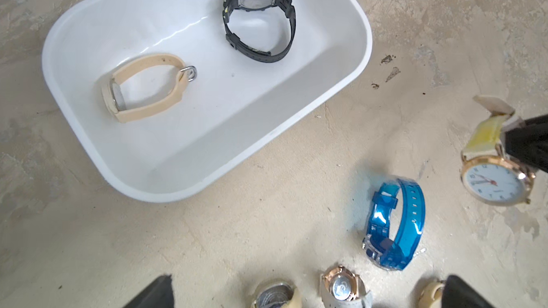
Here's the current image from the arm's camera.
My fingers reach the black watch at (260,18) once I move 5 centimeters left, 6 centimeters up and 26 centimeters forward.
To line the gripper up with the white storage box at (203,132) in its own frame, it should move 10 centimeters left and 3 centimeters down.
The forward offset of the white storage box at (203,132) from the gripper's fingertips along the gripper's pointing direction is 17 centimeters.
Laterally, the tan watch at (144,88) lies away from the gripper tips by 16 centimeters left.
